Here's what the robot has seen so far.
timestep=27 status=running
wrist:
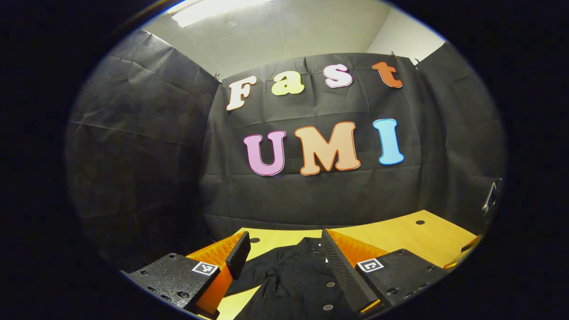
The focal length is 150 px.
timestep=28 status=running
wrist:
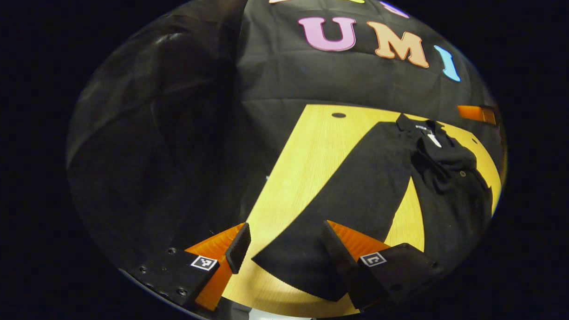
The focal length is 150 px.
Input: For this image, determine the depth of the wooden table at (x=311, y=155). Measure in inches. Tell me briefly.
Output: The wooden table at (x=311, y=155) sits about 12 in away.
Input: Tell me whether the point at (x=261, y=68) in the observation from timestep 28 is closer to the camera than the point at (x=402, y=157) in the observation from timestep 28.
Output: No.
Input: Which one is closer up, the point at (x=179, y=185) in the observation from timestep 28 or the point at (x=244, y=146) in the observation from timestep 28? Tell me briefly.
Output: I'd say the point at (x=179, y=185) in the observation from timestep 28.
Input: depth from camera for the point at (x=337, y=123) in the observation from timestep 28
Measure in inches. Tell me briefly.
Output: Close to 17 in.
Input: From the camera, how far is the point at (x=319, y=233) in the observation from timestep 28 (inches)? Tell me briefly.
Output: It's 6 in away.
